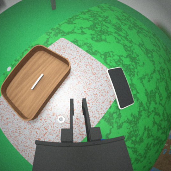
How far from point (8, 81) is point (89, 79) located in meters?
0.29

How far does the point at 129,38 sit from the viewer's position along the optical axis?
396 mm

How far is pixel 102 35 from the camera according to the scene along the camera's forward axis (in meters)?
0.36

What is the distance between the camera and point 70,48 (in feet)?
1.02

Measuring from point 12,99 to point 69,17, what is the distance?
1838 millimetres

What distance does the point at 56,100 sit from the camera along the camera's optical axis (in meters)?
0.25

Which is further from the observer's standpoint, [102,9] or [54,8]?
[54,8]

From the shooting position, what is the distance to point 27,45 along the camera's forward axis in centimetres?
104.0

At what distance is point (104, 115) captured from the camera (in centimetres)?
26.0

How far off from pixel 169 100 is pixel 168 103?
2.7 centimetres

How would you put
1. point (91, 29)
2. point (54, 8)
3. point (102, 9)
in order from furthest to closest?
1. point (54, 8)
2. point (102, 9)
3. point (91, 29)

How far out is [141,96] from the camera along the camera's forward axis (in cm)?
30.1

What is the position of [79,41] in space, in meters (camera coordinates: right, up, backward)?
(-0.020, 0.181, -0.331)

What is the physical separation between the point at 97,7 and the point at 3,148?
6.149 ft

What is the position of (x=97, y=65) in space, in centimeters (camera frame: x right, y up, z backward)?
(4.4, 7.3, -30.5)

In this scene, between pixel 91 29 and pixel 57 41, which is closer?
pixel 57 41

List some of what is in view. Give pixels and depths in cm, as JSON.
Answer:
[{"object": "coin", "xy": [8, 69], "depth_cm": 24.9}, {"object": "nut", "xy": [59, 120], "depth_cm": 22.3}, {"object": "tray", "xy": [28, 77], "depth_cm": 25.0}, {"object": "phone", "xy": [120, 87], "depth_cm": 28.4}]

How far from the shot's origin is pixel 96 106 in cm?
26.2
